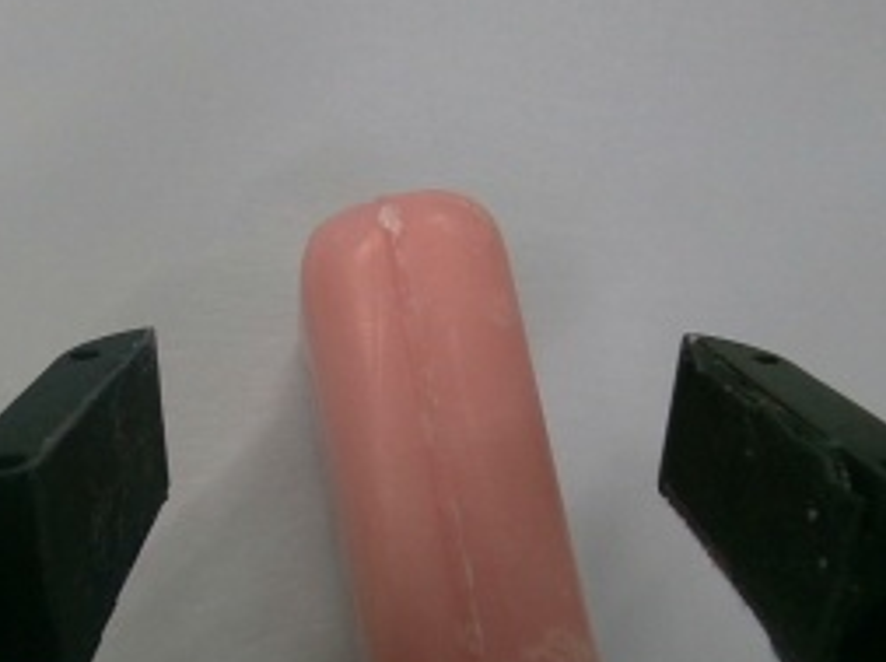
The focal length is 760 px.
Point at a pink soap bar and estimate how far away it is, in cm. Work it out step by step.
Position in the image: (485, 660)
Edge pixels: (337, 510), (553, 461)
Span in pixels = √((553 − 337)² + (510 − 461)²) = 221 px
Actual span ≈ 2.9 cm
Distance = focal length × actual span ÷ span in pixels = 760 × 2.9 ÷ 221 = 10.0 cm
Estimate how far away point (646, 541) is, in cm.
15.3
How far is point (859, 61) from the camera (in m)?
0.177
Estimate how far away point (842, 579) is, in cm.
7.4
